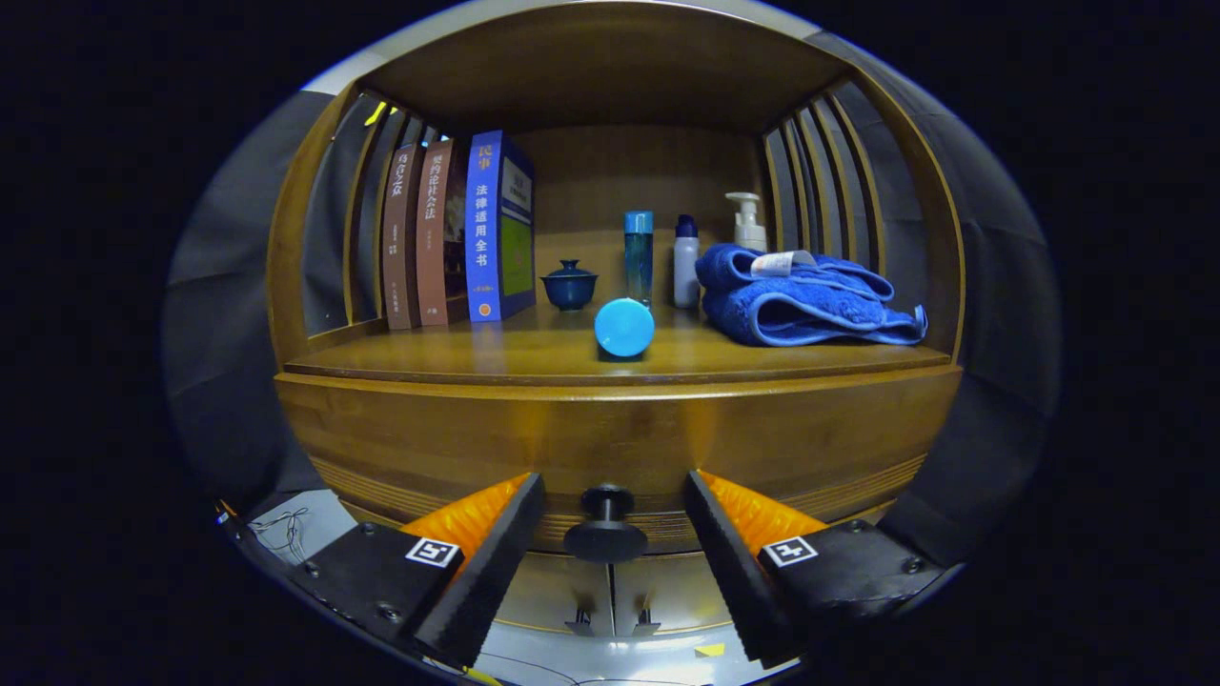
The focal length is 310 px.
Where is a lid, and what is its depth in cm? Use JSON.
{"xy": [624, 325], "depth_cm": 16.8}
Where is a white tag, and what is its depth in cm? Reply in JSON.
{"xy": [773, 265], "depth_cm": 19.1}
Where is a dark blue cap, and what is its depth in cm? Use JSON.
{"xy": [688, 232], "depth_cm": 36.9}
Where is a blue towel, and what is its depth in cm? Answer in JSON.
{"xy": [721, 268], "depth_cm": 21.2}
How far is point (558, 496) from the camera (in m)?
0.143
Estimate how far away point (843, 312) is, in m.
0.176
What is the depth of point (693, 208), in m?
0.436
